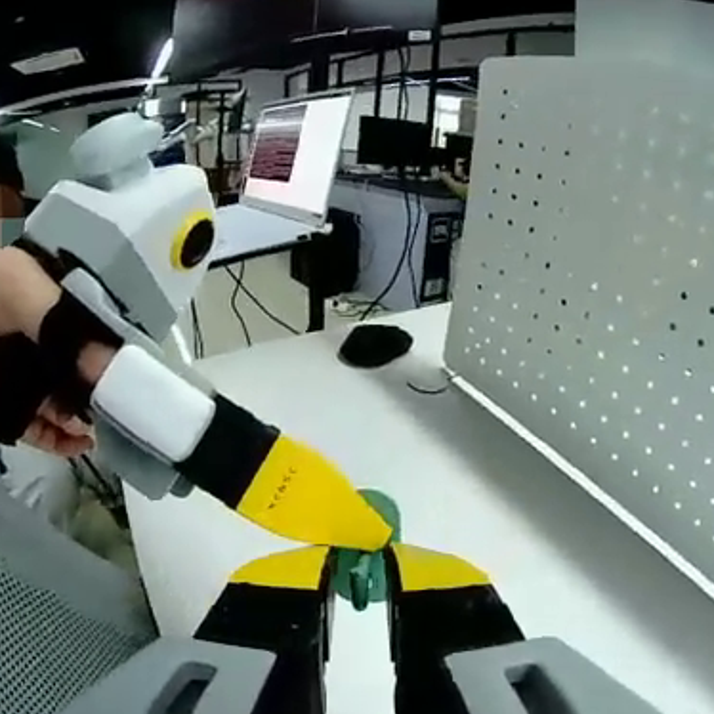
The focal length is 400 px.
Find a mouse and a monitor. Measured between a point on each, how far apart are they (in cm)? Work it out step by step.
Mouse: at (371, 346), depth ≈ 52.6 cm
Monitor: at (298, 134), depth ≈ 66.8 cm
Offset across the image ≈ 42.1 cm
Depth offset = 66.8 - 52.6 = 14.2 cm
Distance = √(offset across the image² + depth offset²) = √(42.1² + 14.2²) = 44.4 cm
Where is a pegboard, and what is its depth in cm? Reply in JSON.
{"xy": [684, 306], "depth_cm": 22.0}
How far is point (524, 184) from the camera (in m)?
0.325
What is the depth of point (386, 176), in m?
2.768
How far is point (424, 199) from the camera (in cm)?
210.6
